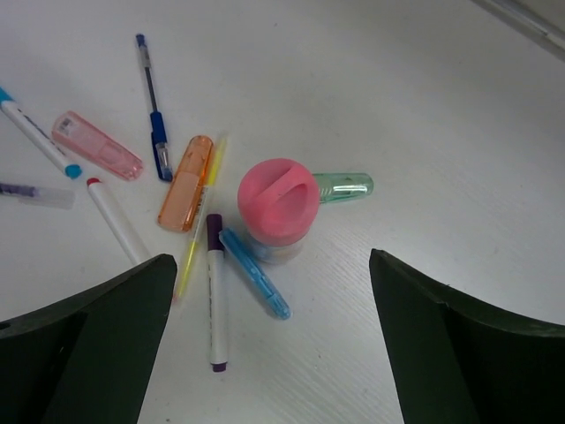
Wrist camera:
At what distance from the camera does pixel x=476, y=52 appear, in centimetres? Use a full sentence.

Seen from the camera, pixel x=476, y=52 lies at a depth of 34.3 centimetres.

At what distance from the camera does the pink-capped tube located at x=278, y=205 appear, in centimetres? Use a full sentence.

Seen from the camera, the pink-capped tube located at x=278, y=205 lies at a depth of 16.6 centimetres.

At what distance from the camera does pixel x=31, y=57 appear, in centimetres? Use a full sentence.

Seen from the camera, pixel x=31, y=57 lies at a depth of 31.7 centimetres.

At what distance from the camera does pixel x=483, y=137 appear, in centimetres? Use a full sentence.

Seen from the camera, pixel x=483, y=137 lies at a depth of 32.2 centimetres.

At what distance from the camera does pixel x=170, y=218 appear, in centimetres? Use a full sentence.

Seen from the camera, pixel x=170, y=218 lies at a depth of 27.9 centimetres.

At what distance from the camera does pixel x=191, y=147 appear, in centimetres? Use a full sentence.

Seen from the camera, pixel x=191, y=147 lies at a depth of 29.7 centimetres.

